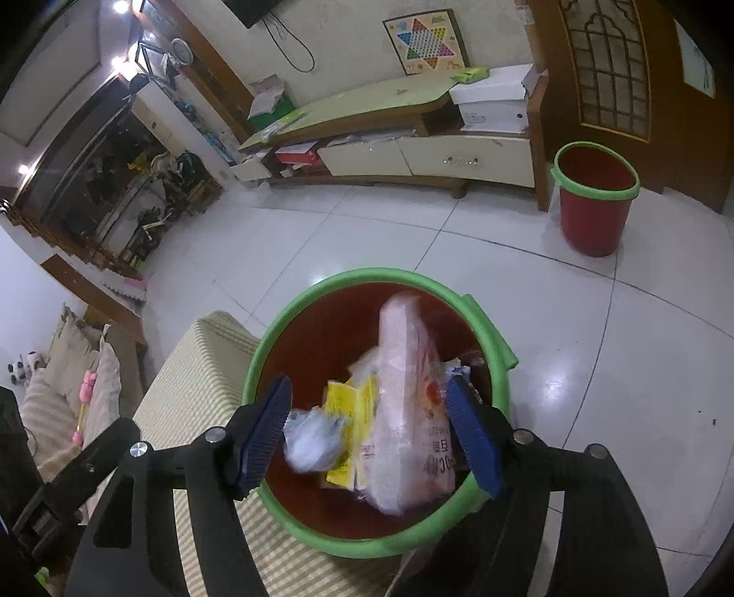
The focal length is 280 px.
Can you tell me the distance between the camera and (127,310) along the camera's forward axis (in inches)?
71.58

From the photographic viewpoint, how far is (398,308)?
0.266m

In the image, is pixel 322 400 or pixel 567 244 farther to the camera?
pixel 567 244

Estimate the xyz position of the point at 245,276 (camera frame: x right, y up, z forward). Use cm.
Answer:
(-63.8, 16.5, 135.9)

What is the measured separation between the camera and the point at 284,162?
139.2cm

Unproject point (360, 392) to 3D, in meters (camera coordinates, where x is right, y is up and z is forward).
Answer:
(-0.008, -0.089, 0.289)

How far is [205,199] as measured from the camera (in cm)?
254.6

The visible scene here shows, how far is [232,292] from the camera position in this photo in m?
1.342

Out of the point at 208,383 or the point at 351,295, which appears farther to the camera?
the point at 208,383

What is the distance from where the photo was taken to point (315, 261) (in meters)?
1.142

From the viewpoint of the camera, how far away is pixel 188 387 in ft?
1.199

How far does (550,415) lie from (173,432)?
2.446 feet

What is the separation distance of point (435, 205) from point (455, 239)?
0.686ft

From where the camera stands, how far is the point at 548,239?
72.2cm

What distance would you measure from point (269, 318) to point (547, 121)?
1207 mm

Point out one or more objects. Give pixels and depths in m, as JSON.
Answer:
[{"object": "yellow package", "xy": [349, 413], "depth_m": 0.282}, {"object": "low TV cabinet", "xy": [413, 138], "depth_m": 0.844}, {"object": "crumpled white bag", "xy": [312, 439], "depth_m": 0.256}, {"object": "pink plastic bag", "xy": [408, 413], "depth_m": 0.219}, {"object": "striped cushion", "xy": [207, 368], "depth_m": 0.367}]

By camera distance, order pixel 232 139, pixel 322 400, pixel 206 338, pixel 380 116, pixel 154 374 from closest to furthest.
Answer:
pixel 322 400
pixel 206 338
pixel 380 116
pixel 154 374
pixel 232 139

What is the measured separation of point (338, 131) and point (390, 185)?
1.139 feet
